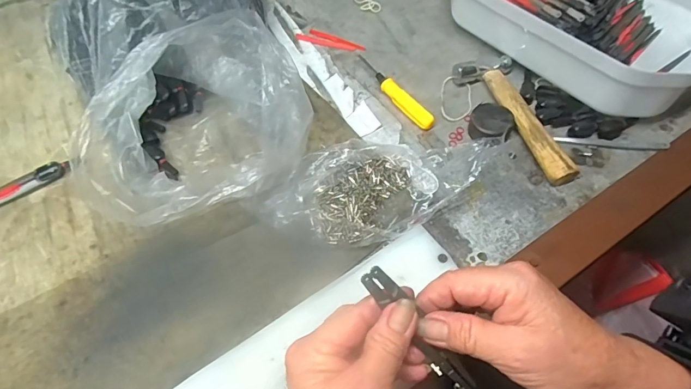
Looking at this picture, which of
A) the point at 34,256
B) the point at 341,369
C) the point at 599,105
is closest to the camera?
the point at 341,369

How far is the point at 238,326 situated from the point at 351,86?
0.266 meters

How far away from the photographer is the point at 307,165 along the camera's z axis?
37.4cm

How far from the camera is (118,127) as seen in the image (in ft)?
1.191

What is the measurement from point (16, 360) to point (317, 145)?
29.0cm

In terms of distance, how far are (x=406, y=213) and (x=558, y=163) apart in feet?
0.456

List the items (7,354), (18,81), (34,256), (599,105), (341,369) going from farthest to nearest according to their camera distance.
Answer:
(18,81) > (599,105) > (34,256) > (7,354) > (341,369)

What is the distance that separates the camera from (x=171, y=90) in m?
0.438

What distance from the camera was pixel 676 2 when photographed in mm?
485

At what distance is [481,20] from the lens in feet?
1.481

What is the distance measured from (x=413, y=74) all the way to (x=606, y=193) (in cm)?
22.1

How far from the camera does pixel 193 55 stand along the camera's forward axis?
1.399 ft

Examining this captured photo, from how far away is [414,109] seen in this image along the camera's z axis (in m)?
0.427

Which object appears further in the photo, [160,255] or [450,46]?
[450,46]

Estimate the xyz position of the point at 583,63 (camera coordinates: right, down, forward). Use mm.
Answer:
(212, -117, 385)

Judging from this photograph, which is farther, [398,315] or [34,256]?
[34,256]

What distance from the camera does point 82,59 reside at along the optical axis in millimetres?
412

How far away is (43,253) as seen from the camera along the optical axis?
0.365 m

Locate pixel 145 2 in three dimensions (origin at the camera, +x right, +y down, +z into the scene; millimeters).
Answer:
(-187, -179, 405)

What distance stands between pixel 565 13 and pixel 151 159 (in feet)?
1.361

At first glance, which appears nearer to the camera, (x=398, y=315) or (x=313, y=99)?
(x=398, y=315)

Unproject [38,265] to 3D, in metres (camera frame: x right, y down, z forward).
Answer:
(-0.254, 0.059, 0.359)

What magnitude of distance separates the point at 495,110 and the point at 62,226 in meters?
0.402
